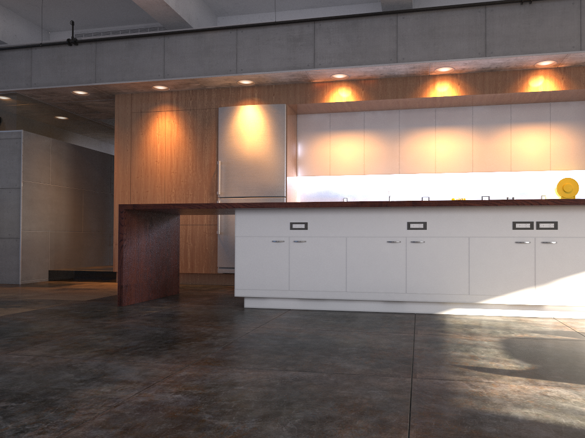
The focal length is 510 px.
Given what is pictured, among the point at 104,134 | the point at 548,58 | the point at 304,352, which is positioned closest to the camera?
the point at 304,352

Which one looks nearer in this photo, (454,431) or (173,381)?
(454,431)

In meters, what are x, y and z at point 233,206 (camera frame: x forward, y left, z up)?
(4.53, 0.72, 0.21)

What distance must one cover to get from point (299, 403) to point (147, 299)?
3612 mm

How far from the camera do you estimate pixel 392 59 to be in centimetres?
600

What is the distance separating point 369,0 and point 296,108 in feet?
6.01

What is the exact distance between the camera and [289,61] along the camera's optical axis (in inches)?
246

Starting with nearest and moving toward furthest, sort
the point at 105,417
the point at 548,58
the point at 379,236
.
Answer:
the point at 105,417 < the point at 379,236 < the point at 548,58

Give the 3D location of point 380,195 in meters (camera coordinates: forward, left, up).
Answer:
(7.27, -0.95, 0.49)

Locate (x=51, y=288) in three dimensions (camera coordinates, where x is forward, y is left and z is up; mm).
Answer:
(6358, 3303, -740)

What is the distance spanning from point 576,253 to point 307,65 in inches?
149

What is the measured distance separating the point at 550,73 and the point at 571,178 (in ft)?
4.34

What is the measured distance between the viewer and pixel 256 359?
2668mm

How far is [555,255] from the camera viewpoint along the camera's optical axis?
409 centimetres

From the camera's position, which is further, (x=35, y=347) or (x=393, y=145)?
(x=393, y=145)

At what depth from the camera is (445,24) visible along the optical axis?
19.3ft

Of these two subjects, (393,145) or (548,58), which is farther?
(393,145)

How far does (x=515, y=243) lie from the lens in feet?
13.6

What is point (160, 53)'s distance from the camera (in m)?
6.62

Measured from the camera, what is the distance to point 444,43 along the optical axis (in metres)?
5.88

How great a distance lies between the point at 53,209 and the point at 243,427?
7051 mm

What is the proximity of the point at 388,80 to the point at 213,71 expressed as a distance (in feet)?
7.33

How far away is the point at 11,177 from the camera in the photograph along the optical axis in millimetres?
7046
